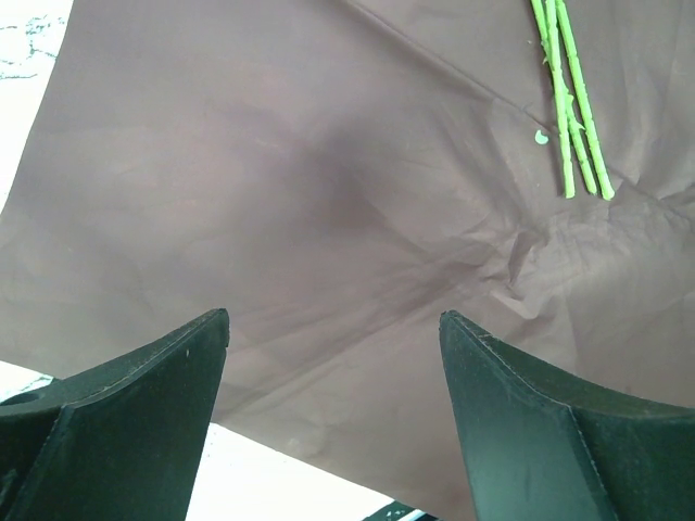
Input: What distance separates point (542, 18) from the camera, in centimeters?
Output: 23.9 cm.
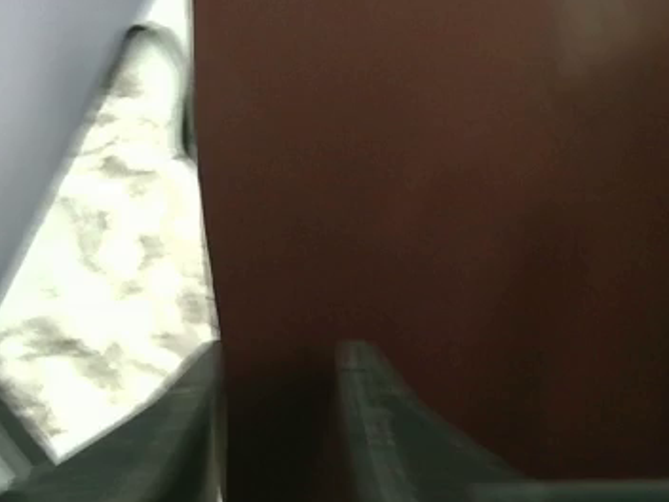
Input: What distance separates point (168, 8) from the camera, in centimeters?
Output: 49.1 cm.
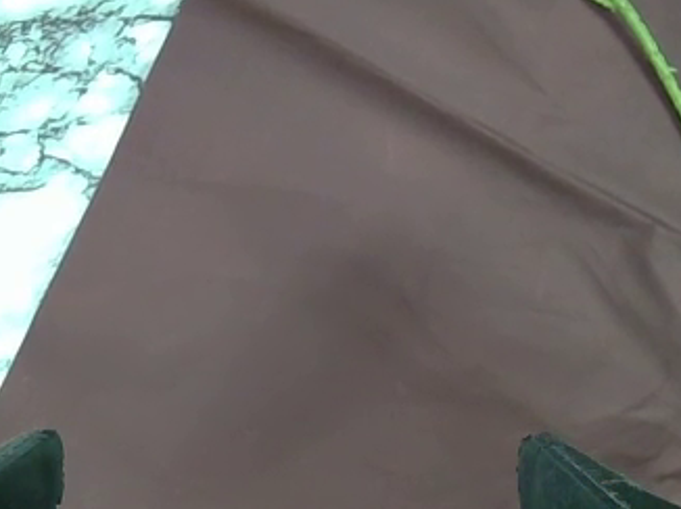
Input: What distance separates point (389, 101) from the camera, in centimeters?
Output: 35.6 cm.
